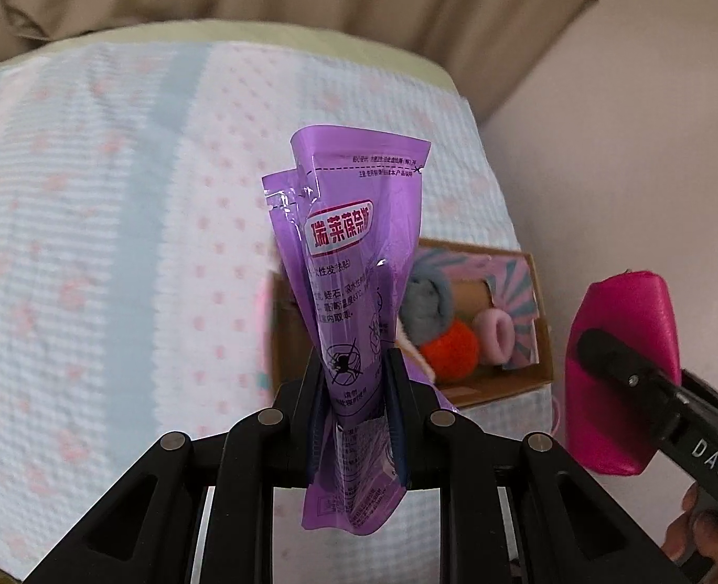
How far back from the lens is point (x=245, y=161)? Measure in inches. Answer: Approximately 16.3 inches.
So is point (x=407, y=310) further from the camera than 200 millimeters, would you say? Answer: Yep.
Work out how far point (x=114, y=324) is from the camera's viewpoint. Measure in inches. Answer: Approximately 11.8 inches.
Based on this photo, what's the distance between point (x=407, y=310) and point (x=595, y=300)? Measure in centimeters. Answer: Approximately 23.6 centimeters.
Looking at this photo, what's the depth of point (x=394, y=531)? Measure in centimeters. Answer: Approximately 32.3 centimeters.
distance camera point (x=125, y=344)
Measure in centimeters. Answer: Approximately 29.8 centimeters.
